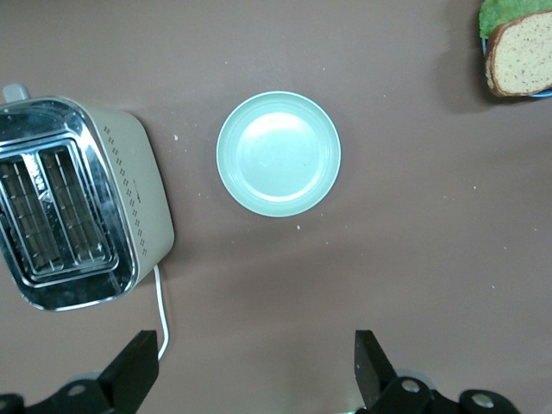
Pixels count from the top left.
<question>Would a gripper starting at the left edge of the image have less or more risk of hitting the toaster than one at the right edge?</question>
<answer>More</answer>
<question>Should the camera pan left to bring the toaster to the centre of the shot?</question>
<answer>Yes</answer>
<question>To keep the part of the blue plate @ x=539, y=94 in view, which half of the photo should you cover, the right or left?</question>
<answer>Left</answer>
